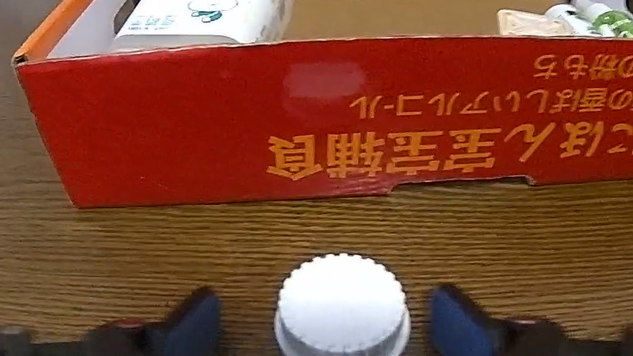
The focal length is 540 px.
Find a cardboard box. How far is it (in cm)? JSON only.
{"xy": [402, 124], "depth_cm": 19.1}
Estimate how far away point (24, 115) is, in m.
0.280
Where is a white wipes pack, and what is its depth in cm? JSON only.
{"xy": [208, 2], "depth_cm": 21.6}
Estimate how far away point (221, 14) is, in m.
0.209
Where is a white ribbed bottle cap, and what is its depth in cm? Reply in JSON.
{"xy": [342, 336], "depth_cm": 14.3}
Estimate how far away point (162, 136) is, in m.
0.189
